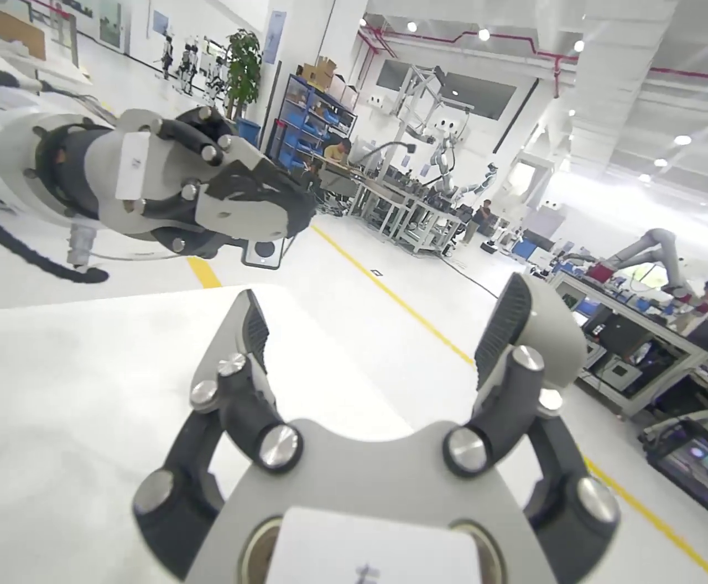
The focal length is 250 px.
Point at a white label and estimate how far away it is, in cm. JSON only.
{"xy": [321, 546], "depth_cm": 4.2}
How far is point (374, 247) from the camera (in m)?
3.489
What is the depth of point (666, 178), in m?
4.813
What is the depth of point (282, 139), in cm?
451.5
